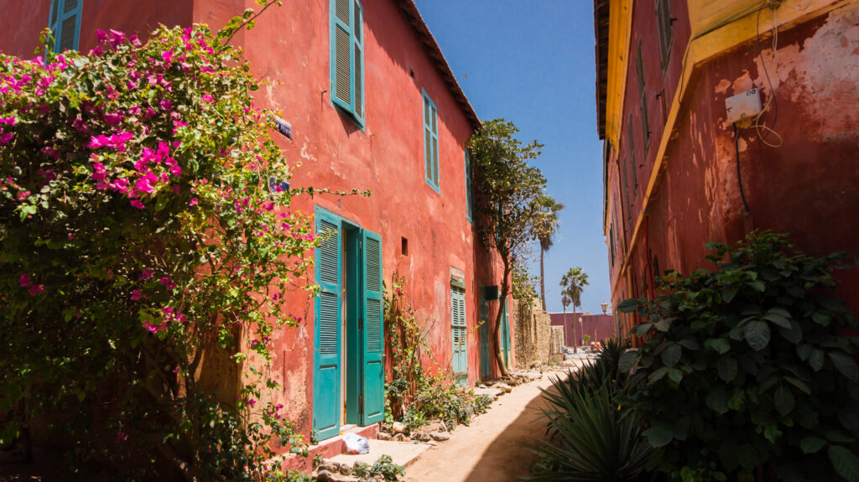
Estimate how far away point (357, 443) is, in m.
5.45
